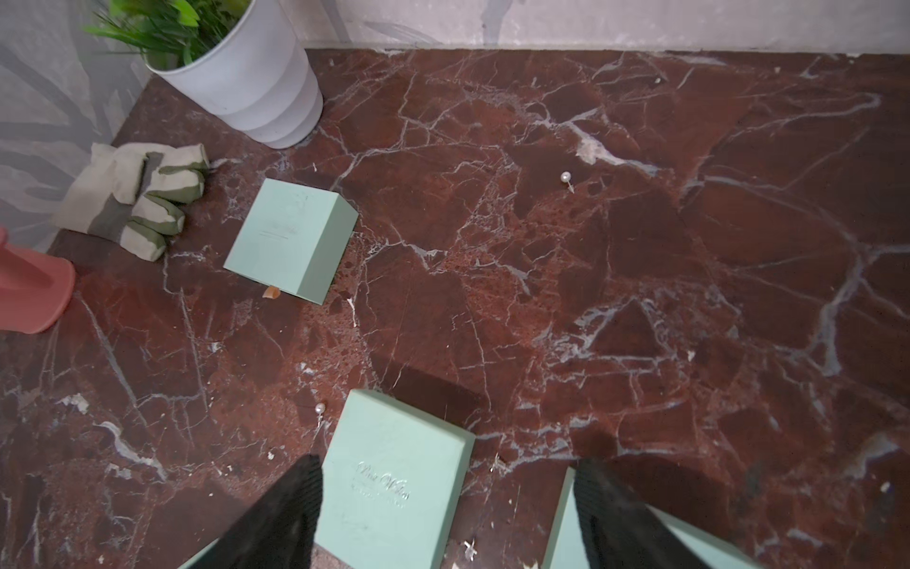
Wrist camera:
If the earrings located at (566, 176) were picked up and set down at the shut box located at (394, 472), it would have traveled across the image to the left.
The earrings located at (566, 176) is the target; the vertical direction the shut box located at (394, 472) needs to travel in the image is up.
